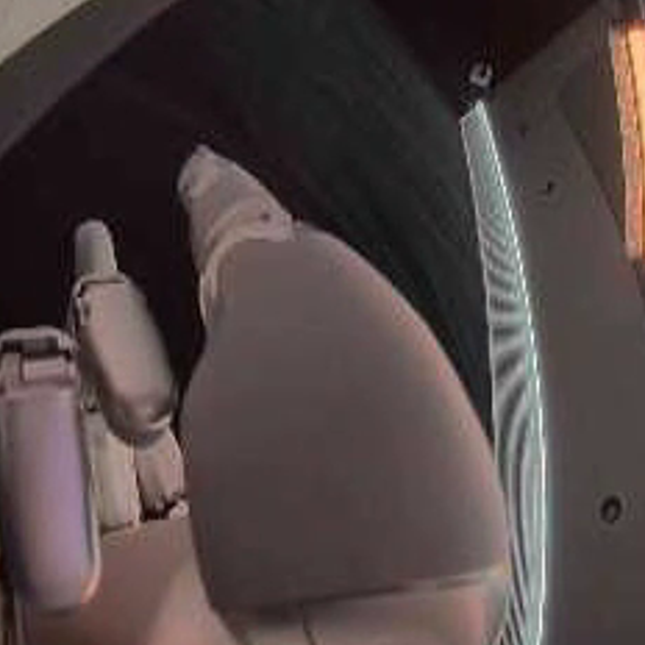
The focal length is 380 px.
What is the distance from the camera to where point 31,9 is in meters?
0.144

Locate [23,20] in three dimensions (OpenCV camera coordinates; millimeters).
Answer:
(-164, -146, 142)

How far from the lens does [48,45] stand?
197 mm

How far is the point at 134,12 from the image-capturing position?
12.42 inches

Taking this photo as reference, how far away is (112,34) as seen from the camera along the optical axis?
0.980ft

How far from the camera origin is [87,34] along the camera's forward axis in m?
0.247

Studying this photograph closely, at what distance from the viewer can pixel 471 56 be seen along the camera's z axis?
255.9 cm

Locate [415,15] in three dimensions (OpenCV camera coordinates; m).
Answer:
(0.784, -1.728, 2.415)

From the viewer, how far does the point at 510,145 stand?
2.464 meters

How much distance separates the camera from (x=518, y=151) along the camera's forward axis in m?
2.389

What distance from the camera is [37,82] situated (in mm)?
212

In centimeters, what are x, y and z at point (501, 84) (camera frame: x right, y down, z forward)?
(149.8, -142.3, 267.7)
